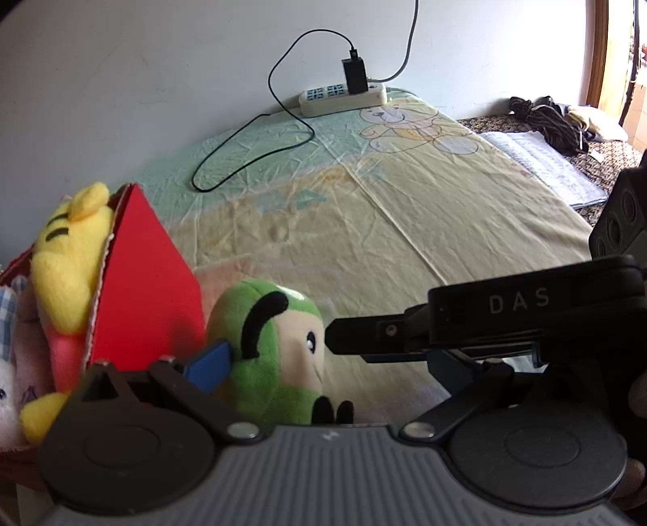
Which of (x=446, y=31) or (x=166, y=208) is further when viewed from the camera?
(x=446, y=31)

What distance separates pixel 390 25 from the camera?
1.571ft

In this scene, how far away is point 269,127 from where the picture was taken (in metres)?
0.513

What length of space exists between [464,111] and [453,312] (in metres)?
0.809

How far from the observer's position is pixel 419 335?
109 mm

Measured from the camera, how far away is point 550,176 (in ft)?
1.567

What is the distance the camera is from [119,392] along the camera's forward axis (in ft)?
0.210

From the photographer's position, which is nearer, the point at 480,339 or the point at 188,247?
the point at 480,339

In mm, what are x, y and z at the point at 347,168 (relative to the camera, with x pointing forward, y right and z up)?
(372, 18, 129)

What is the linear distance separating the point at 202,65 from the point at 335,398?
0.592 metres

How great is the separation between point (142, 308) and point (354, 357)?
0.146 meters

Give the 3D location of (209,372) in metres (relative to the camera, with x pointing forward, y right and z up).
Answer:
(0.106, -0.049, -0.041)

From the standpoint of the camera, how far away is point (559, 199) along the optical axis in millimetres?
282

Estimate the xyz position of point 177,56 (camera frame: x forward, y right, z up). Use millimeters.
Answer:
(405, -295, 400)

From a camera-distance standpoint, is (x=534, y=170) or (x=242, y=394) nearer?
(x=242, y=394)

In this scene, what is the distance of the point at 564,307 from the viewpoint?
0.069 metres

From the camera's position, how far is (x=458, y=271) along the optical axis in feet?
0.799

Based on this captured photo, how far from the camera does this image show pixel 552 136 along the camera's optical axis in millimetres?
565

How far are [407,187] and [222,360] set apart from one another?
282 millimetres

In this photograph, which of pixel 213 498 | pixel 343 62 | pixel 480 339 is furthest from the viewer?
pixel 343 62

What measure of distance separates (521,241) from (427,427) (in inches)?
10.15

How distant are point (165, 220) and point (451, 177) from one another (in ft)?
1.257

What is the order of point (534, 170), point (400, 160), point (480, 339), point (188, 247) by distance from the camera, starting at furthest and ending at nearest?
point (534, 170)
point (400, 160)
point (188, 247)
point (480, 339)
